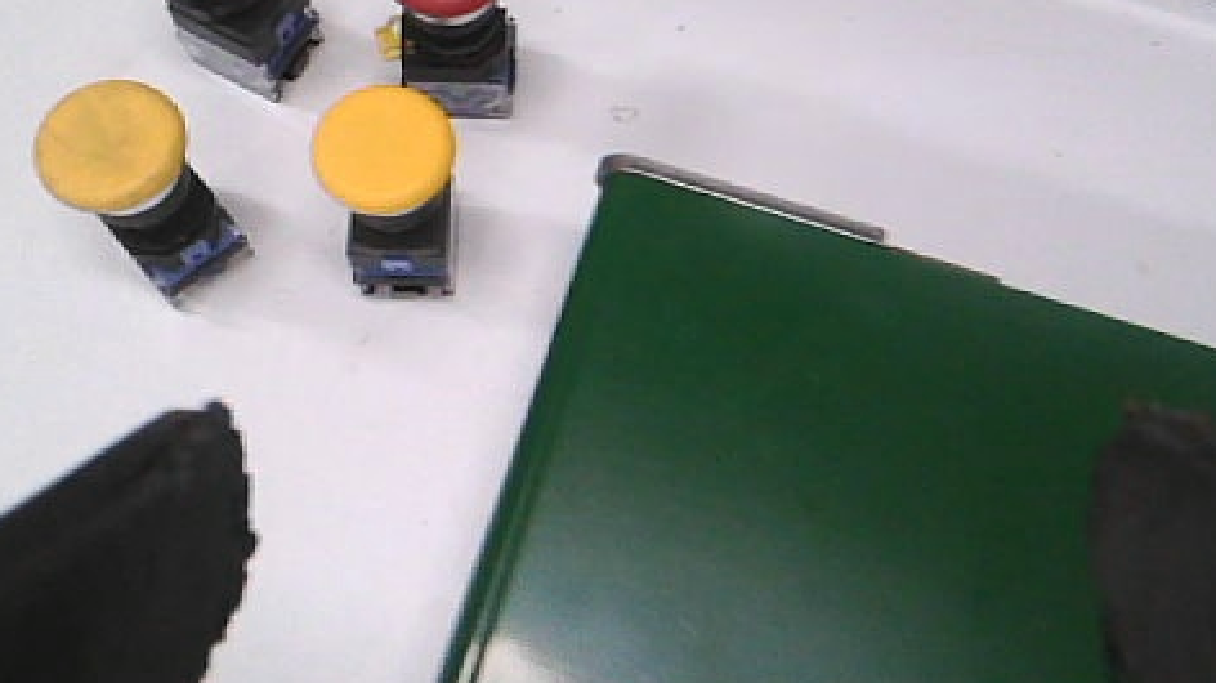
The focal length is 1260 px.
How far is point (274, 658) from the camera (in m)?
0.349
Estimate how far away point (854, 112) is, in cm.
43.3
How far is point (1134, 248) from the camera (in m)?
0.420
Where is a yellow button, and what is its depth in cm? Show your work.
Pixel: (385, 145)
Opposite edges: (313, 150), (454, 150)
Apparent size = 454 - 313 = 141 px
True size ≈ 3.7 cm
Distance from the camera = focal length × true size / apparent size = 1260 × 3.7 / 141 = 33.1 cm
